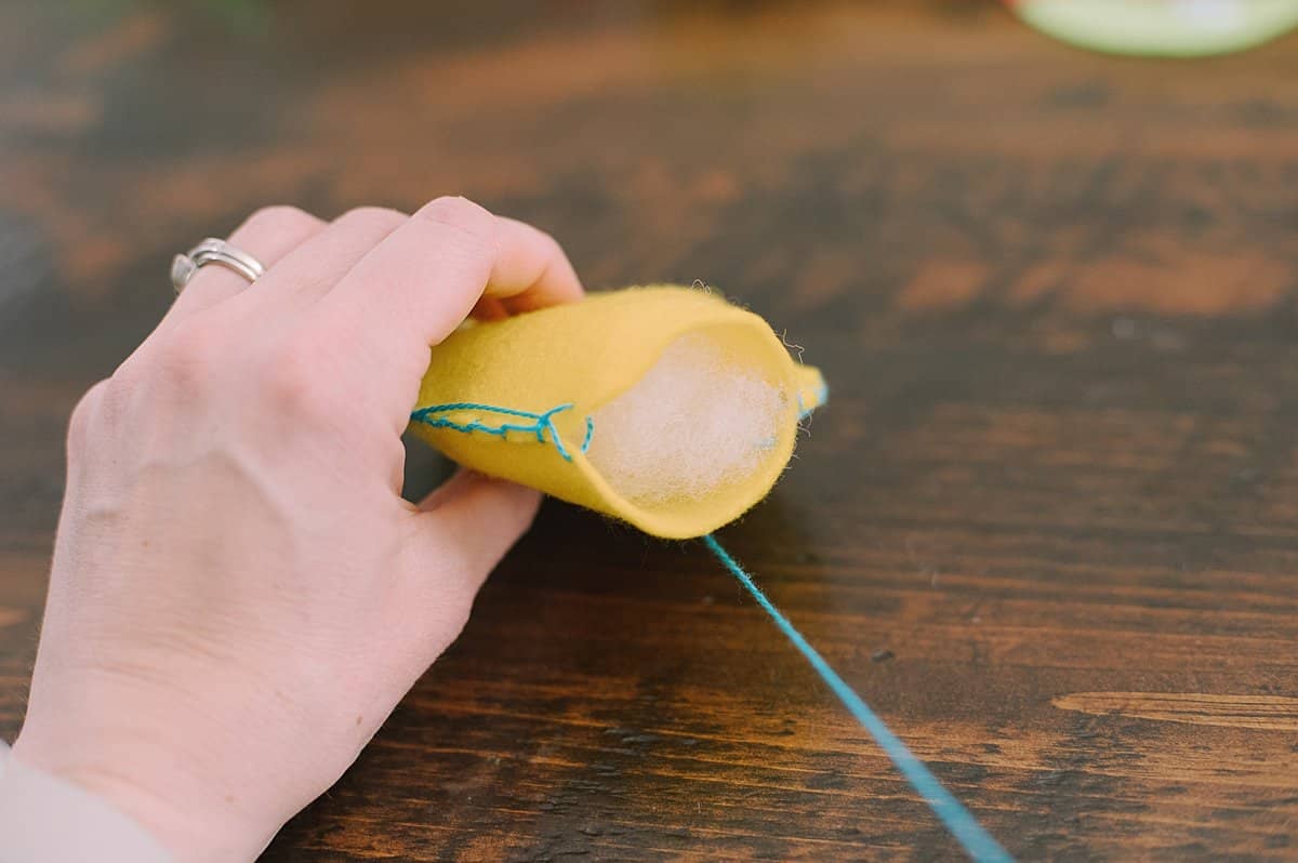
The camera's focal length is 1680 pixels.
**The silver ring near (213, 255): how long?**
Looks like 1.9 cm.

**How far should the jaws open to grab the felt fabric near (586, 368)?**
4.3 cm wide.

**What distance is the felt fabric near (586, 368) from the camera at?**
The felt fabric near (586, 368) sits about 32.0 cm away.

